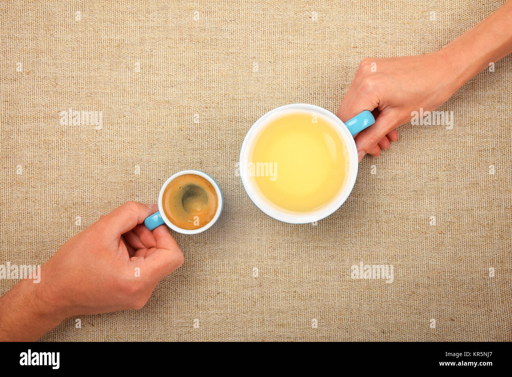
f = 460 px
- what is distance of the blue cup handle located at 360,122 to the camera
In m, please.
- 0.418 m
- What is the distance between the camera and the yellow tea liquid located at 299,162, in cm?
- 41.9 cm
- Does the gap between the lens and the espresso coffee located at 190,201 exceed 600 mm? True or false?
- false
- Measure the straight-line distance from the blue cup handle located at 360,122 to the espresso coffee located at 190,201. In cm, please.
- 18.3 cm
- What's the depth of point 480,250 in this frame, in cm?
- 49.8 cm
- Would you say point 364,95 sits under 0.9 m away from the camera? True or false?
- true
